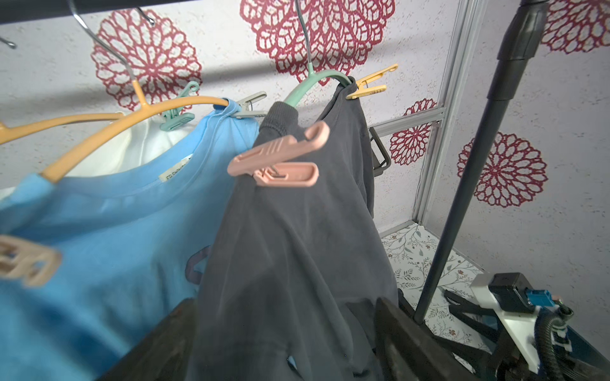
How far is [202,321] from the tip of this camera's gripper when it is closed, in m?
0.064

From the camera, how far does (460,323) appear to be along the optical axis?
542 mm

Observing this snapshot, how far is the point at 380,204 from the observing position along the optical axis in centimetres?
76.3

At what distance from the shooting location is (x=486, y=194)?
0.661 m

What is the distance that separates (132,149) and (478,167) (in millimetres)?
462

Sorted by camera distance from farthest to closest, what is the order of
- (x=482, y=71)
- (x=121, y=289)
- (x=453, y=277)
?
(x=453, y=277)
(x=482, y=71)
(x=121, y=289)

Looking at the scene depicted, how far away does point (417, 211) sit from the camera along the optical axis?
0.852 meters

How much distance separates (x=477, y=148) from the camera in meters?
0.308

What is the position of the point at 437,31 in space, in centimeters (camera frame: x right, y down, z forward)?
(37.6, -37.3, 54.1)

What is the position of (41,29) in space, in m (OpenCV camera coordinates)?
(-0.374, -0.226, 0.319)

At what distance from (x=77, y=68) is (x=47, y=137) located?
134mm

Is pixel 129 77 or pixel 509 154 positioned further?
pixel 509 154

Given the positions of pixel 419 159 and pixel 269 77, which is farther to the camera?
pixel 419 159

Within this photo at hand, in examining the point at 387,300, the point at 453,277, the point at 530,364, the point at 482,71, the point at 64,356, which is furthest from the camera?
the point at 453,277

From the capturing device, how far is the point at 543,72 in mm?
479

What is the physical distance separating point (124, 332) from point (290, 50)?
48.9 centimetres

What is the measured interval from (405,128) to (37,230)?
2.391 feet

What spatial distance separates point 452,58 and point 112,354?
852 mm

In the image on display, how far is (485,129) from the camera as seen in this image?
29.4 cm

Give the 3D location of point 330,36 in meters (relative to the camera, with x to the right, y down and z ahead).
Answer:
(0.087, -0.309, 0.462)

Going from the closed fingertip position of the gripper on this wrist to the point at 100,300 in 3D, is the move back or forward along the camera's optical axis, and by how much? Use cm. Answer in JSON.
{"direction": "forward", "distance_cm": 5.4}

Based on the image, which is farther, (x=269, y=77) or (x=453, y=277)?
(x=453, y=277)

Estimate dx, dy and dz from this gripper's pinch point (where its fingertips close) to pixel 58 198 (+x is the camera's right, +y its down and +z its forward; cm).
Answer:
(-13.2, -4.5, 2.6)

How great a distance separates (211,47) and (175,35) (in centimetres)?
5.9

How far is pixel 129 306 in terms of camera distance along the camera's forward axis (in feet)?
0.551

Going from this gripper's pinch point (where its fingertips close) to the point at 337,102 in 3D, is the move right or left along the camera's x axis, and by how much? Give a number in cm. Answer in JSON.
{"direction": "right", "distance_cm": 6.2}

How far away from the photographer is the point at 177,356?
0.275ft
